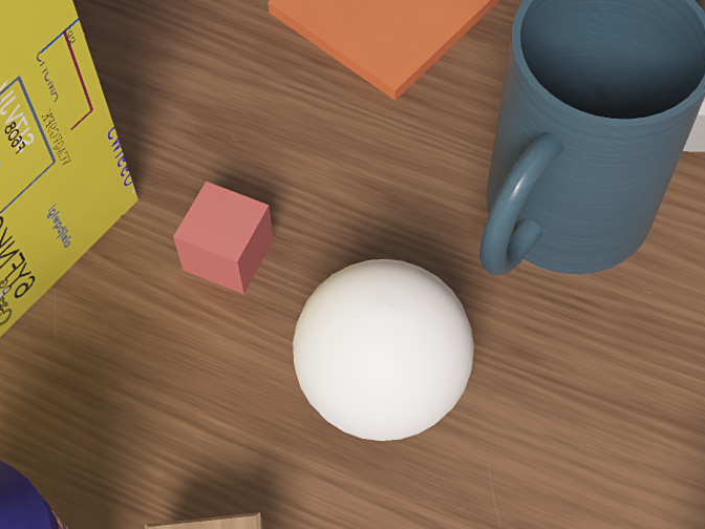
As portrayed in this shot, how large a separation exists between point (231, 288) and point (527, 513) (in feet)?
0.490

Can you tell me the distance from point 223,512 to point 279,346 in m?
0.070

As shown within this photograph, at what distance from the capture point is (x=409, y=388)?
0.410m

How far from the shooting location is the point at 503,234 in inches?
16.50

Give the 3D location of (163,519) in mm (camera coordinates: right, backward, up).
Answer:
(-70, -445, -95)

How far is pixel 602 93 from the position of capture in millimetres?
493

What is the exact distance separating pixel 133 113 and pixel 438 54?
0.457ft

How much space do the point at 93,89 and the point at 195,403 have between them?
12.6 cm

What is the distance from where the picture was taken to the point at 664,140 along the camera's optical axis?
41.2 cm

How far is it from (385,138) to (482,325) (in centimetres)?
9.9

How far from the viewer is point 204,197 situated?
479 mm

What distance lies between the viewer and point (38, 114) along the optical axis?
0.419m

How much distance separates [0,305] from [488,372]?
7.58 inches

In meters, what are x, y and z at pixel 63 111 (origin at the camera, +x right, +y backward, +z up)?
(-0.103, -0.430, 0.055)

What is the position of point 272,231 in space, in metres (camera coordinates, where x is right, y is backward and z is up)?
(-0.033, -0.495, 0.014)

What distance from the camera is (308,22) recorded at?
547 mm

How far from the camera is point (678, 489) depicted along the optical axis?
0.447 meters

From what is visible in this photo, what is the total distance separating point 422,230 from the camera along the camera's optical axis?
503mm
